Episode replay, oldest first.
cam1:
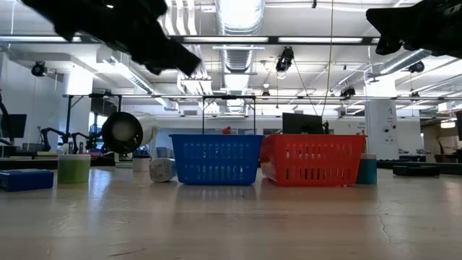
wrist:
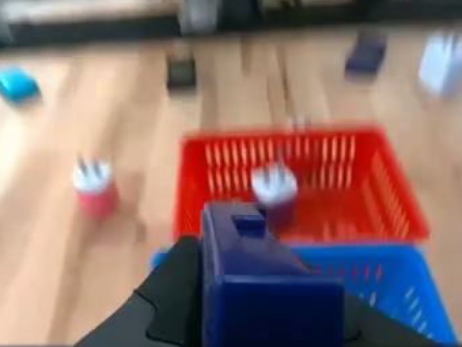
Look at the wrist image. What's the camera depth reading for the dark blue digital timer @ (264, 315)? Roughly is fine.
6 centimetres.
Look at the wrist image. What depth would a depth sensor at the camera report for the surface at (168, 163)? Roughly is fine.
41 centimetres.
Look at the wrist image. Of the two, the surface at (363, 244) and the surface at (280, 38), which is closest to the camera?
The surface at (363, 244).
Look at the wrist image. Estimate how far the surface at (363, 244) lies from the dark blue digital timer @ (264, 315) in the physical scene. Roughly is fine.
22 centimetres.
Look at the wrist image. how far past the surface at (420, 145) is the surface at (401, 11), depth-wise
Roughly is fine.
17 centimetres.
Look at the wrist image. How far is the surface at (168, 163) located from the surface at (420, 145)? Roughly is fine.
23 centimetres.
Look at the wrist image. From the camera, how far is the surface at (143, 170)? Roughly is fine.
40 centimetres.
